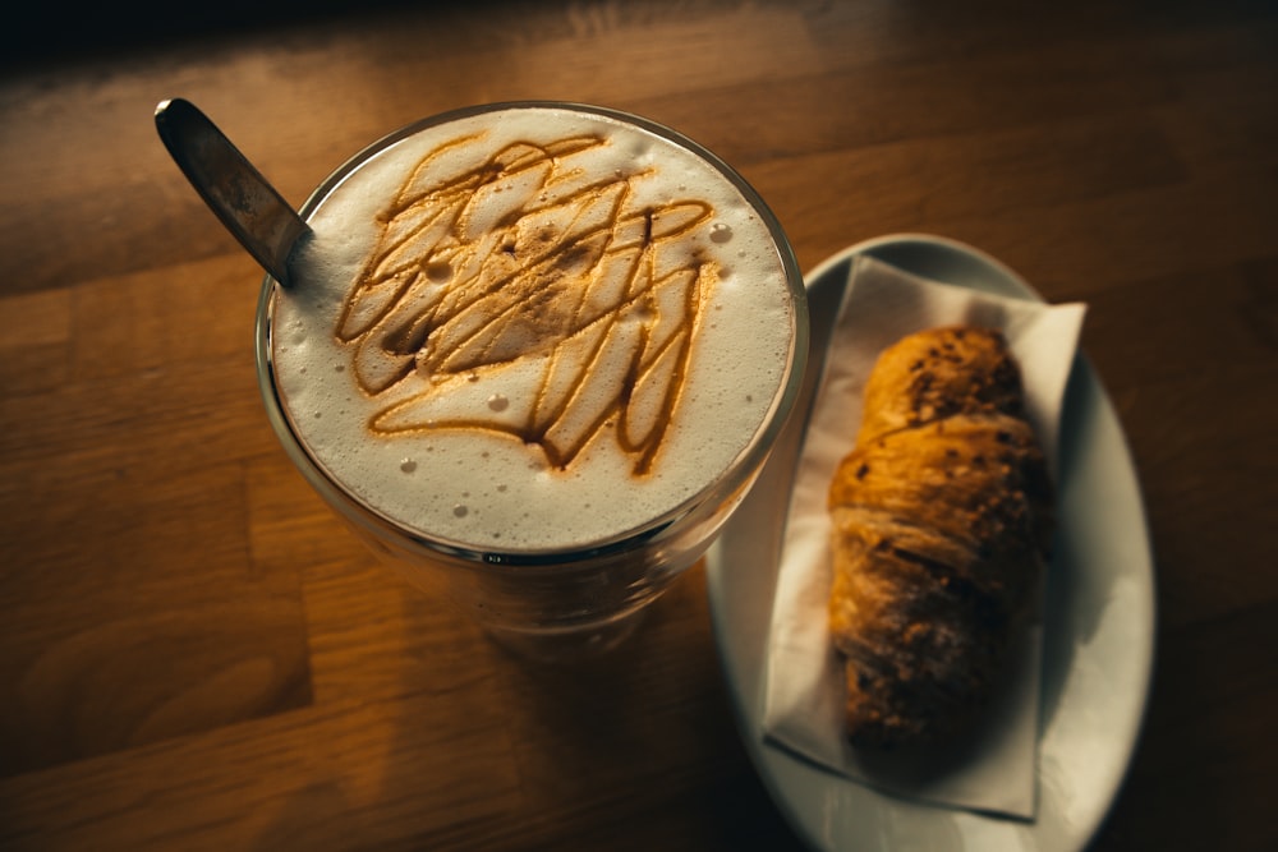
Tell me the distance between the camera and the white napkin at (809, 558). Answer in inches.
It's about 12.5 inches away.

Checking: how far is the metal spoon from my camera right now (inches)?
Estimated at 9.5 inches.

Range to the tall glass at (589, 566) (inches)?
Estimated at 9.2 inches.

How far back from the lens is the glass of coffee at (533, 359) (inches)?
Approximately 9.6 inches.

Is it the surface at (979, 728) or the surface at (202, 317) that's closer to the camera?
The nearer one is the surface at (979, 728).

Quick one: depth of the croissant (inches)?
It's 11.9 inches away.

